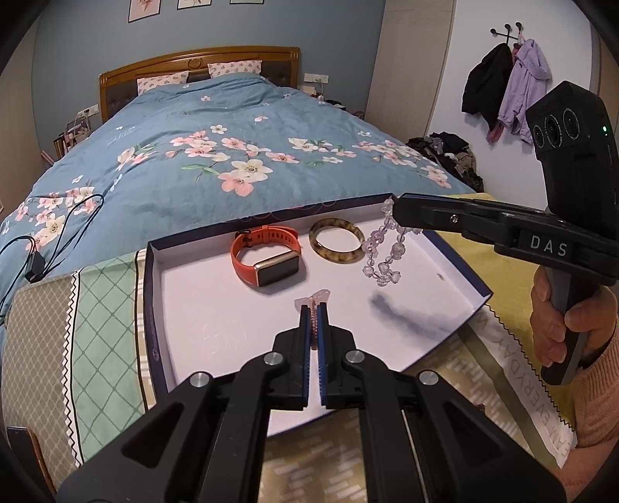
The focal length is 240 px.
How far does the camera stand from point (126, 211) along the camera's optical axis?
13.22 inches

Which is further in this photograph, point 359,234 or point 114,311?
point 359,234

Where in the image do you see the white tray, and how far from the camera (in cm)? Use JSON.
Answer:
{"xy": [201, 310], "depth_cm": 18.4}

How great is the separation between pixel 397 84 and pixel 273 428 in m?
2.536

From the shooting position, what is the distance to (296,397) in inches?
2.62

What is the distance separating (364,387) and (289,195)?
423 millimetres

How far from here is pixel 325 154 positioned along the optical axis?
692mm

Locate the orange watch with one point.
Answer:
(267, 257)

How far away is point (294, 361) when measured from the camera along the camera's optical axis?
8.1cm

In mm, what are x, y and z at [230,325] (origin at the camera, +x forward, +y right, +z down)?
(179, -66, 61)

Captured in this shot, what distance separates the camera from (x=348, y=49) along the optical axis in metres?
1.747

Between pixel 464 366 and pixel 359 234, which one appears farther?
pixel 359 234

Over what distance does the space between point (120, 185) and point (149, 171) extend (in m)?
0.083

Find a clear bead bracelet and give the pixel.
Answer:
(383, 252)

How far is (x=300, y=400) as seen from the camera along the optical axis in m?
0.067

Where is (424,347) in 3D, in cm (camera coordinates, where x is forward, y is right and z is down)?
(18.1, 9.9, 8.7)

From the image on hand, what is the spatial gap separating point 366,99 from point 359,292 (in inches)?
107.57

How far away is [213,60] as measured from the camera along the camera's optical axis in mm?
1368

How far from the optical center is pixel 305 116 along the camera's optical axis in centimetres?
103.5

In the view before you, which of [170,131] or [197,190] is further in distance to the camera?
[170,131]
